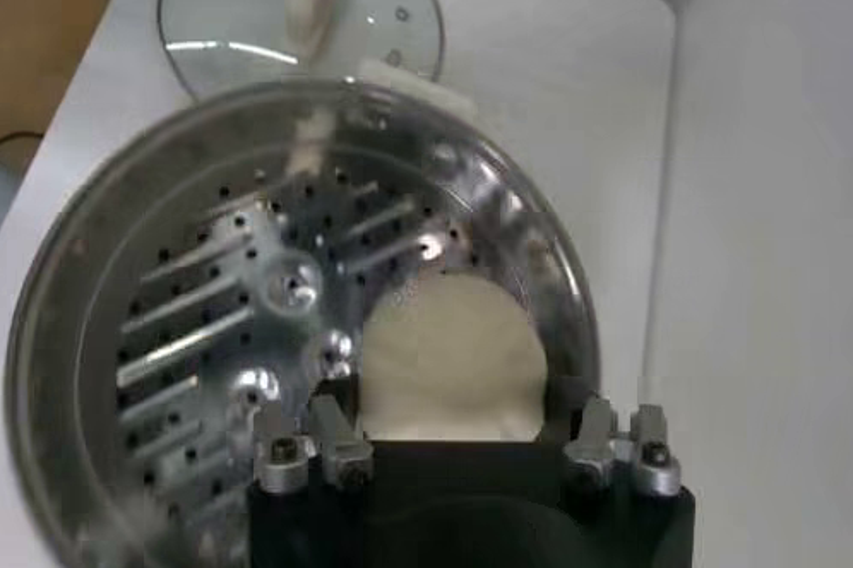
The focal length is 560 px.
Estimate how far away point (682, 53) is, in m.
0.680
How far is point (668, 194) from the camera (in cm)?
62.2
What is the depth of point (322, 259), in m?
0.366
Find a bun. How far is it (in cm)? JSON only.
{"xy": [447, 361], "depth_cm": 21.8}
